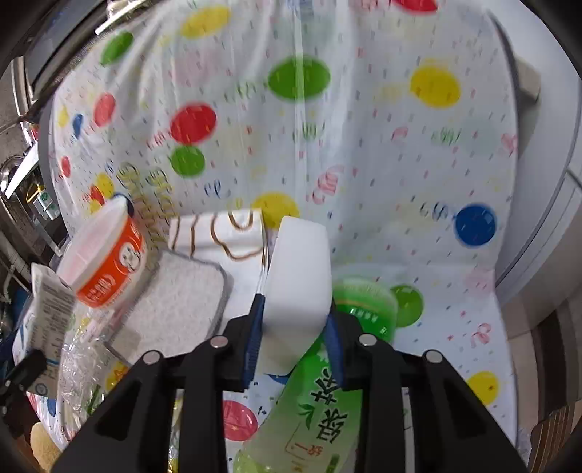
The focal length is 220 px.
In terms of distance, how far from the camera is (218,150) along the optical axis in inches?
7.45

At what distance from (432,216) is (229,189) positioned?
0.196 meters

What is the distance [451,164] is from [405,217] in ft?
0.224

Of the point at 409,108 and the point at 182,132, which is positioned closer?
the point at 409,108

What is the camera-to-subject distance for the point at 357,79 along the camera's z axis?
0.458 feet

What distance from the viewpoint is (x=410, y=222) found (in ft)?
0.606

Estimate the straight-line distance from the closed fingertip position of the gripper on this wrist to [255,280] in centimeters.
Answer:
8.4

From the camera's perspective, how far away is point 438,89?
12.4 cm

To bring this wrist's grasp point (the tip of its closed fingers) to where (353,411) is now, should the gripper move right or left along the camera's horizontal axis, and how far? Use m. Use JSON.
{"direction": "right", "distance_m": 0.035}

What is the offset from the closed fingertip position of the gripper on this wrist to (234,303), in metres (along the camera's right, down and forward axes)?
(-0.052, 0.016, 0.067)

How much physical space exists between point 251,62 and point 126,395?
22.7 cm

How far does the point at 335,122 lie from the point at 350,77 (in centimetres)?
4.3

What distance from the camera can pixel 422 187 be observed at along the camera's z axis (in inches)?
6.64

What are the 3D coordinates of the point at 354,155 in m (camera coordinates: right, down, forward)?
(0.053, -0.075, 0.170)

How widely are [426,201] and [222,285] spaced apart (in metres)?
0.206

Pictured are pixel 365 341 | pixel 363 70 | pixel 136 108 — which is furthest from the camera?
pixel 136 108

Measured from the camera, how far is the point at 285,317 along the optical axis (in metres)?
0.100

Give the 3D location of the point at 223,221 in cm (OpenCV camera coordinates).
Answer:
(-6.9, -2.5, 22.4)

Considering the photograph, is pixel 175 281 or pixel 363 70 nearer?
pixel 363 70

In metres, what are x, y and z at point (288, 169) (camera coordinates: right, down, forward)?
(-0.002, -0.067, 0.190)

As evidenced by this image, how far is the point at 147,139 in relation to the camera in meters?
0.182

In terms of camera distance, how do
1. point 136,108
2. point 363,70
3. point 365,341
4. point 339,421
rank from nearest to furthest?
point 365,341 → point 339,421 → point 363,70 → point 136,108

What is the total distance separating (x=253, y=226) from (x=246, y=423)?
0.181m

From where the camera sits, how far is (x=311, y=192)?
19.4 centimetres

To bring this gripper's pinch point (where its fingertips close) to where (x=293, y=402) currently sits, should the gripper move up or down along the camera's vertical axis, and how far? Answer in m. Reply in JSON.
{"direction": "down", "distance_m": 0.053}

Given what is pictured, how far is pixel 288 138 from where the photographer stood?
0.177 m

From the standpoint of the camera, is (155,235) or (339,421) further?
(155,235)
